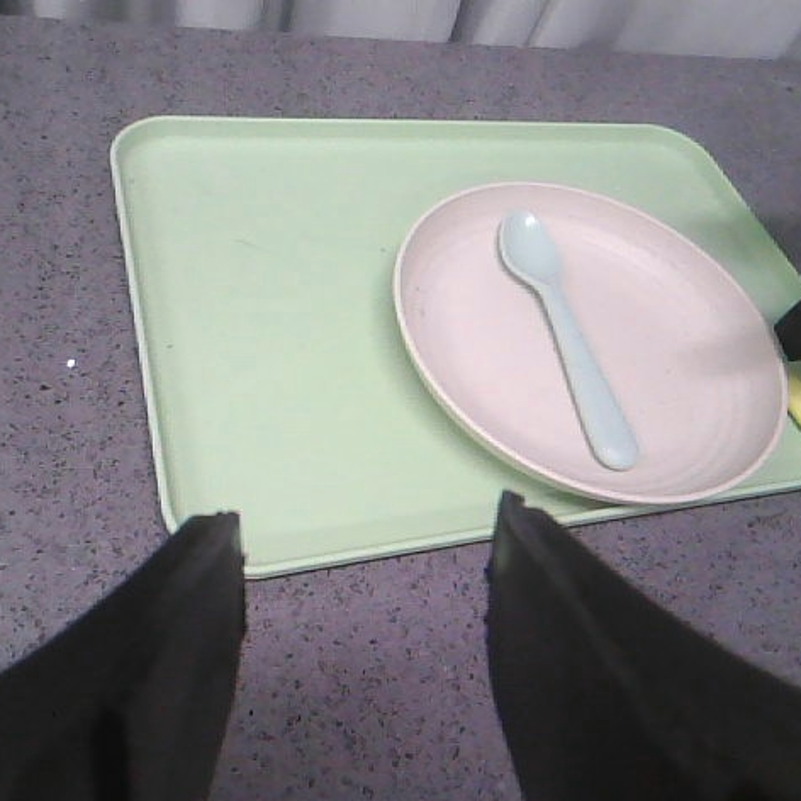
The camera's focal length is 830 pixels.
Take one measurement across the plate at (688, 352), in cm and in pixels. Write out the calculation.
Real span ≈ 19.5 cm
Edges: (413, 227), (763, 461)
Span in pixels = √((763 - 413)² + (461 - 227)²) = 421 px
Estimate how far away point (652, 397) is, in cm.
41.3
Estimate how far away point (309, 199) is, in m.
0.45
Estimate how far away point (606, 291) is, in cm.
45.5
